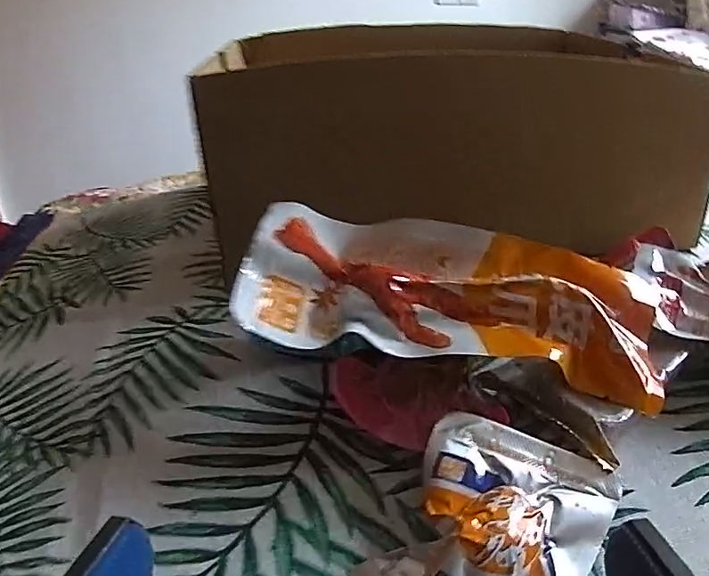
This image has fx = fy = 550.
Of the two, the point at 108,142 and the point at 627,446, the one nearest the camera is the point at 627,446.
The point at 418,416 sits 19 centimeters from the camera.
Of the point at 143,257 and the point at 89,12, the one nearer the lens is the point at 143,257.
Of the point at 562,561 and the point at 362,507, the one farther from the camera is the point at 362,507.
